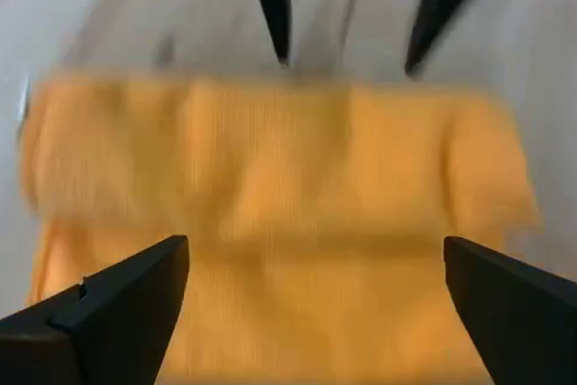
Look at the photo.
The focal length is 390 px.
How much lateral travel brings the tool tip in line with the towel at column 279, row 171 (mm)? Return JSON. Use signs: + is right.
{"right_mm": -11}

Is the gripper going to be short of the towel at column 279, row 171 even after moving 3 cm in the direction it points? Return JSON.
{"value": true}

